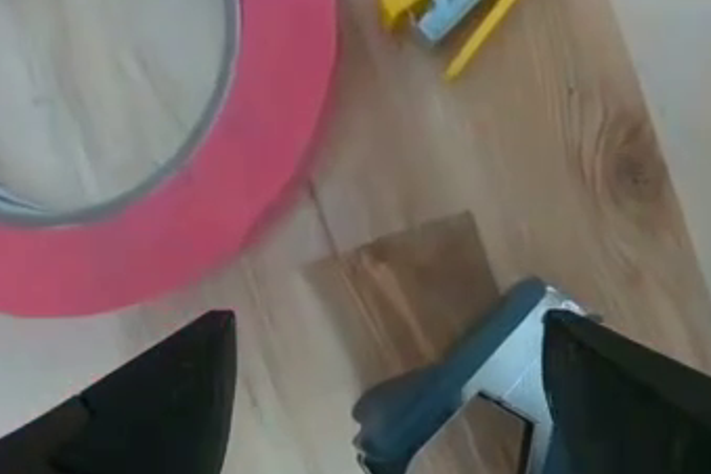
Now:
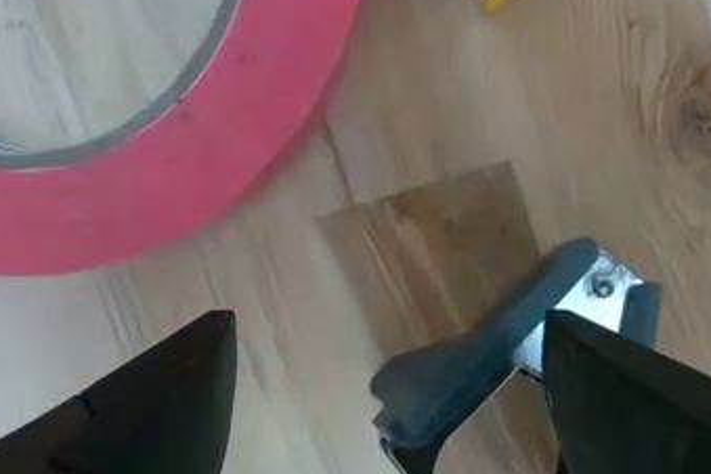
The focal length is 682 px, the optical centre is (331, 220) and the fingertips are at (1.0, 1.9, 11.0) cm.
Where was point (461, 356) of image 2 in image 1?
[430, 381]
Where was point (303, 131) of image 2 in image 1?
[289, 188]
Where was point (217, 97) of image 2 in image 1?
[215, 161]
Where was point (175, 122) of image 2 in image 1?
[179, 184]
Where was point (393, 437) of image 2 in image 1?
[367, 453]
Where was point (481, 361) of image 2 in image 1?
[447, 385]
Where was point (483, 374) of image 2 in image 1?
[449, 396]
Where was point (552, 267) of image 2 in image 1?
[507, 303]
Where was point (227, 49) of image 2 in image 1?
[222, 120]
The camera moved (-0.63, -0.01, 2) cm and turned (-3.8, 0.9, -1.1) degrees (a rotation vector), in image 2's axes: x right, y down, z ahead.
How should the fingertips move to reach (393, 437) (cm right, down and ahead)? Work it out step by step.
In image 1: (367, 453)
Lens distortion: small
Corrected for the turn = (367, 453) rotated by (3.8, -0.9, 1.1) degrees = (352, 404)
Disparity in x = 352 − 393 = -41 px
Pixels from centre = 352 − 331 = 21 px
Depth = (focal length × move right − pixels from centre × move ahead) ÷ disparity = (682 × (-0.63) − 21 × 2) ÷ (-41) = (-429.66 − 42) ÷ (-41) = -471.66 ÷ (-41) = 11.5 cm
Right of the camera = (x − centre x) × depth ÷ focal length = (393 − 331) × 11.5 ÷ 682 = 1.0 cm
Down from the camera = (y − centre y) × depth ÷ focal length = (437 − 220) × 11.5 ÷ 682 = 3.7 cm
From the fingertips = (right, down, depth) − fingertips = (1.0, 3.7, 11.5) − (1.0, 1.9, 11.0) = (0.0, 1.8, 0.5) cm
Between the fingers? no
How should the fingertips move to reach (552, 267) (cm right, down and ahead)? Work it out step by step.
In image 1: (507, 303)
Lens distortion: small
Corrected for the turn = (507, 303) rotated by (3.8, -0.9, 1.1) degrees = (493, 260)
Disparity in x = 493 − 552 = -59 px
Pixels from centre = 493 − 331 = 162 px
Depth = (focal length × move right − pixels from centre × move ahead) ÷ disparity = (682 × (-0.63) − 162 × 2) ÷ (-59) = (-429.66 − 324) ÷ (-59) = -753.66 ÷ (-59) = 12.8 cm
Right of the camera = (x − centre x) × depth ÷ focal length = (552 − 331) × 12.8 ÷ 682 = 4.1 cm
Down from the camera = (y − centre y) × depth ÷ focal length = (267 − 220) × 12.8 ÷ 682 = 0.9 cm
From the fingertips = (right, down, depth) − fingertips = (4.1, 0.9, 12.8) − (1.0, 1.9, 11.0) = (3.1, -1.0, 1.8) cm
Between the fingers? no
